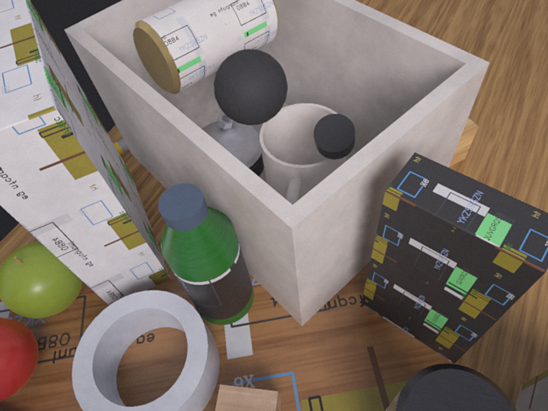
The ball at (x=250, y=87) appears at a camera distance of 35.6 cm.
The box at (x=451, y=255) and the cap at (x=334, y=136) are 14.5 cm apart.
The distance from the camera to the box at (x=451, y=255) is 25.3 cm.
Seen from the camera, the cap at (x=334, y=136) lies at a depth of 35.5 cm.
